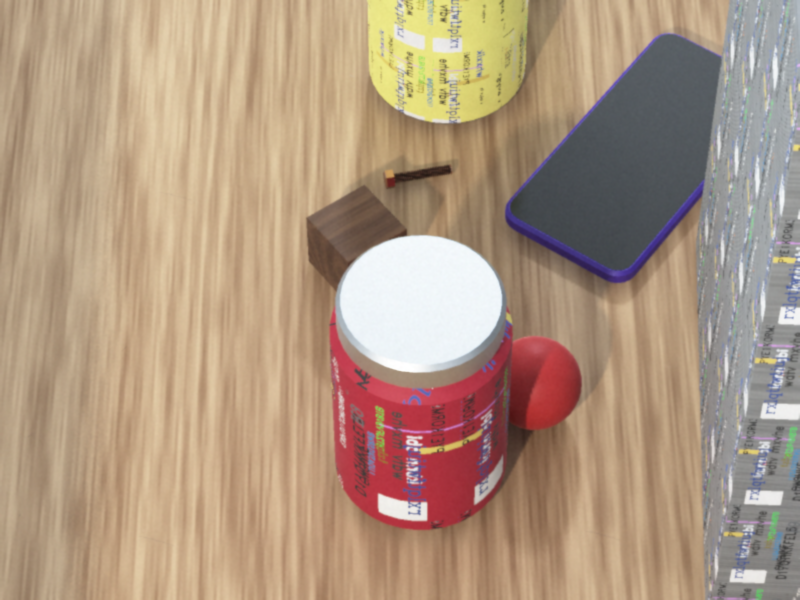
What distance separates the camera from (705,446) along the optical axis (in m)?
1.069

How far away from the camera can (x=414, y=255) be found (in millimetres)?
1007

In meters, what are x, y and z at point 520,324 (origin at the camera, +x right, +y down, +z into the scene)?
(0.053, 0.011, 1.131)

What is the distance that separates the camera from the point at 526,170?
1.185 metres

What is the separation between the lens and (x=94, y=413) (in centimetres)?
110.4

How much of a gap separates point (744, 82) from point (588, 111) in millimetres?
243

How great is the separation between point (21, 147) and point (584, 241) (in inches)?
10.52

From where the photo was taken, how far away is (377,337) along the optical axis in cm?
98.3

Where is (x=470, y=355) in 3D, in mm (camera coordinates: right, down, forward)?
(27, 21, 979)

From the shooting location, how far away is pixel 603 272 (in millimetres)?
1141

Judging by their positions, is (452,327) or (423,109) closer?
(452,327)

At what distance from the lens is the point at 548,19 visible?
4.075 feet

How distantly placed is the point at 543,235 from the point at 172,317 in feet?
0.558

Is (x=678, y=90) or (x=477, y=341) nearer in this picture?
(x=477, y=341)

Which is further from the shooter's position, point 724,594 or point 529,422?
point 529,422

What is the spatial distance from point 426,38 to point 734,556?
11.66 inches

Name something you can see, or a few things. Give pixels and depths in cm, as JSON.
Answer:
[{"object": "ball", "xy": [542, 383], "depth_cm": 106.8}, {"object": "phone", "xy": [626, 164], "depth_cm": 117.6}]

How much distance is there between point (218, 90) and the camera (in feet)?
3.988
